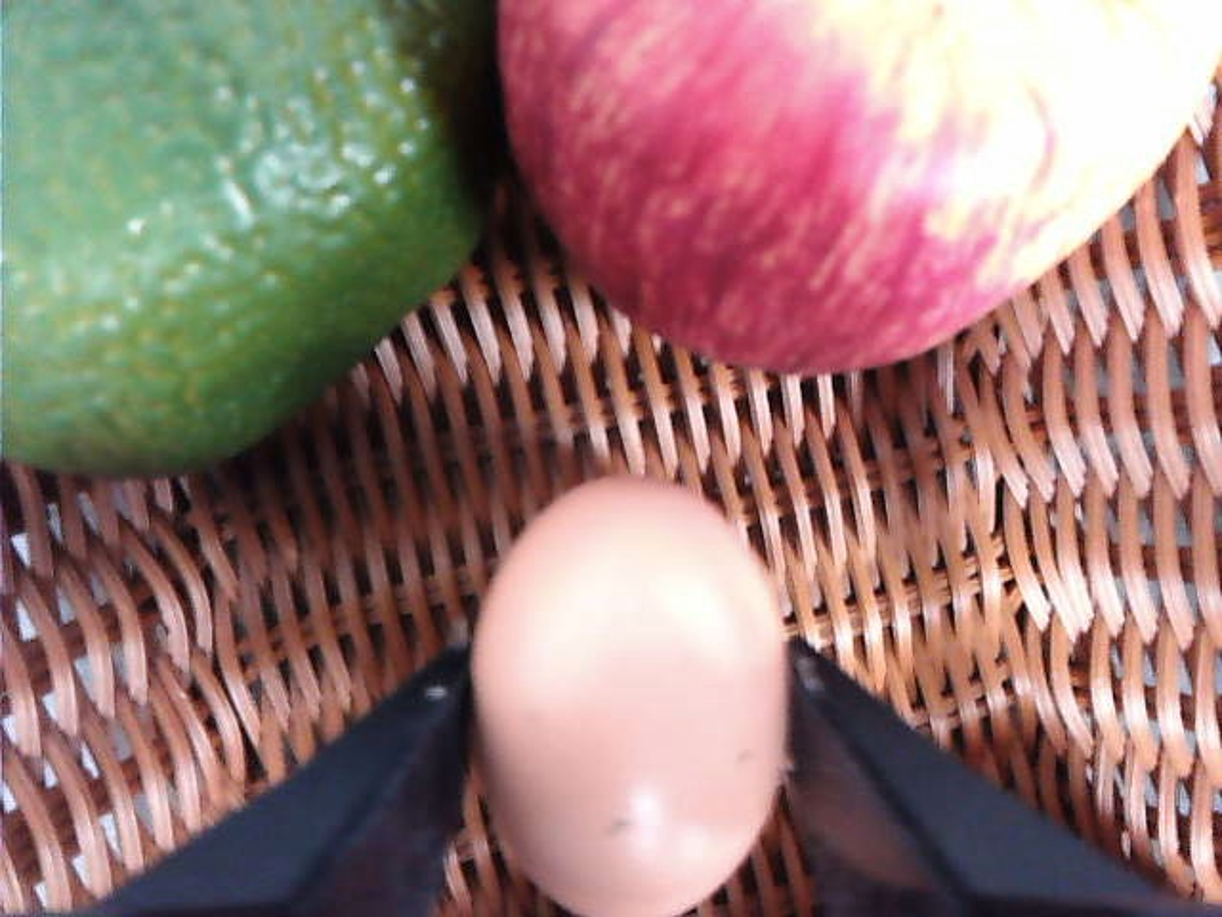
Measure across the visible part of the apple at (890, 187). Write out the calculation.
True size ≈ 5.8 cm
Edges: (529, 187), (1137, 187)
Size in pixels = 1137 - 529 = 608 px
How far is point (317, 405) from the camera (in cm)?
13.6
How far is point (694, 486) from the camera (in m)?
0.139
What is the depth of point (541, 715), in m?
0.100
